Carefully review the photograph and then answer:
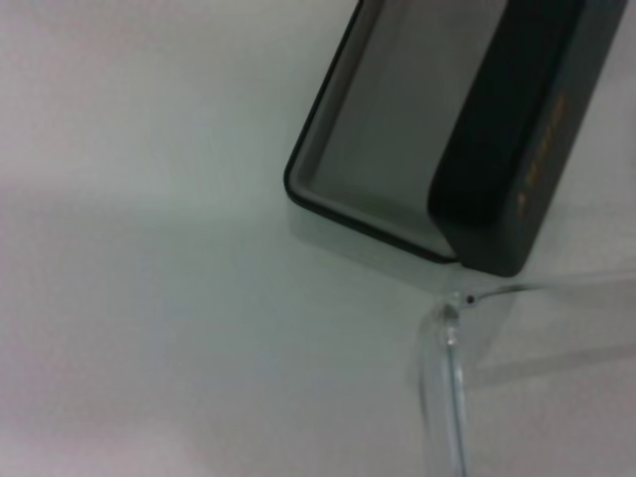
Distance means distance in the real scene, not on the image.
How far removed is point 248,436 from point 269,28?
0.151m

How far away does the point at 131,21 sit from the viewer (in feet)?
0.746

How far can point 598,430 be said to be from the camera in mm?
214

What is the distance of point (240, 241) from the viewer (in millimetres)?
221

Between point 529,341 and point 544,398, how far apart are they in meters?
0.021

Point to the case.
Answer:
(416,130)

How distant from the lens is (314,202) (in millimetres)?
222

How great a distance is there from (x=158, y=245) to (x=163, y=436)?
2.65 inches

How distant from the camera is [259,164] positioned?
0.737ft

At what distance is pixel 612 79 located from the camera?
23.1 cm

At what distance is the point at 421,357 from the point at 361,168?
2.86 inches

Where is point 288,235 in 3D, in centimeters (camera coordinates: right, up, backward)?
(-1.3, 0.2, -22.2)

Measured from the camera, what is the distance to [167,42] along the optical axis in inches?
8.95

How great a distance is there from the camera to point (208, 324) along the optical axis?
0.713 feet

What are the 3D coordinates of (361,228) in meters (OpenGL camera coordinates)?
(0.014, 0.005, -0.222)

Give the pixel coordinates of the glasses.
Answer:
(443,393)
